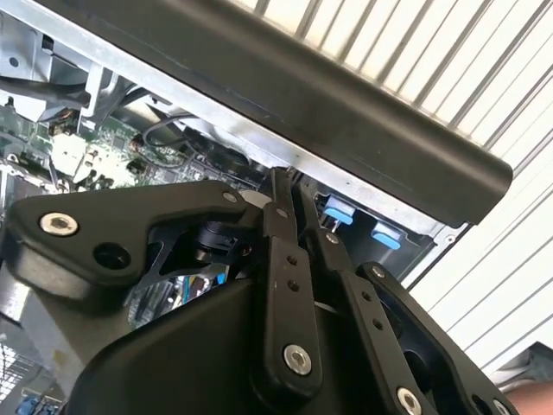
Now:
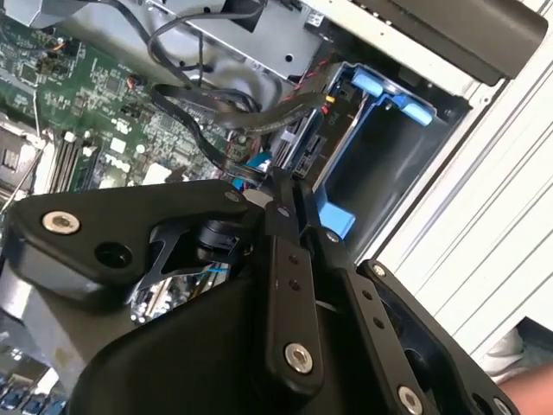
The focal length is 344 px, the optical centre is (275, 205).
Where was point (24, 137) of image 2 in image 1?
[43, 186]
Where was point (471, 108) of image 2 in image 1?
[436, 245]
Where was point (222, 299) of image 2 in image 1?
on the gripper
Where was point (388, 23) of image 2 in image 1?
[354, 175]
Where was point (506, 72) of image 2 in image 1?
[468, 220]
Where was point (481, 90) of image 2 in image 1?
[445, 231]
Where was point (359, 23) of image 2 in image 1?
[326, 174]
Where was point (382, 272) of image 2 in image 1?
on the gripper
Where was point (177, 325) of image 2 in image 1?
on the gripper
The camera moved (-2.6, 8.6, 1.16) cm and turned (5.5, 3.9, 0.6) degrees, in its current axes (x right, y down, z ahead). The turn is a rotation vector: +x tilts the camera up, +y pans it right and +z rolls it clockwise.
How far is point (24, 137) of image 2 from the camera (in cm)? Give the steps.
Same point in image 1: (43, 186)
Lens distortion: small
With the camera's turn undone = (43, 186) rotated by (-5.5, -3.9, -0.6) degrees = (7, 222)
Disparity in y = 222 - 137 = 85 px
Pixels from centre = 222 - 205 = 17 px
Depth = (focal length · move down - pixels from centre · move ahead) / disparity = (344 · 8.6 - 17 · 1.16) / 85 = (2958.4 - 19.72) / 85 = 2938.68 / 85 = 34.6 cm
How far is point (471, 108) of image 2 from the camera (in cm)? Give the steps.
Same point in image 1: (436, 245)
Lens distortion: small
With the camera's turn undone = (436, 245) rotated by (-5.5, -3.9, -0.6) degrees = (411, 276)
Disparity in y = 276 - 108 = 168 px
Pixels from centre = 276 - 205 = 71 px
Depth = (focal length · move down - pixels from centre · move ahead) / disparity = (344 · 8.6 - 71 · 1.16) / 168 = (2958.4 - 82.36) / 168 = 2876.04 / 168 = 17.1 cm
